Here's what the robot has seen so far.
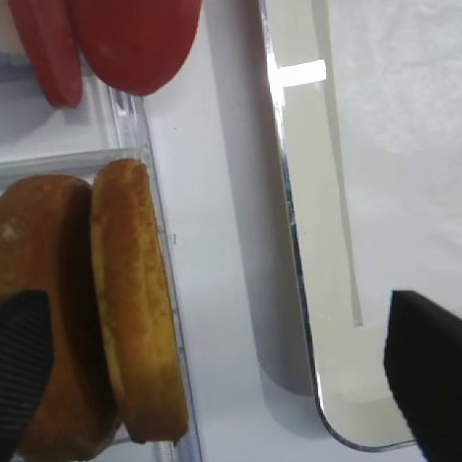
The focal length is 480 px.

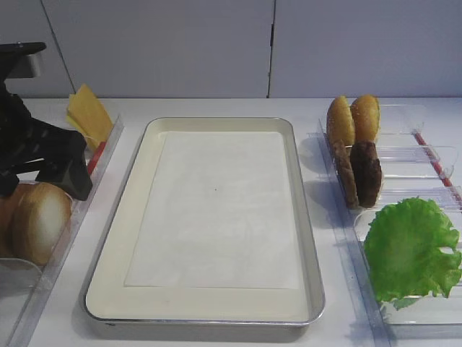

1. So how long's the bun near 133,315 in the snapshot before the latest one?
It's 8.0 centimeters long.
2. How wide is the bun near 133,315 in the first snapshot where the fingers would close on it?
Around 1.9 centimeters across.
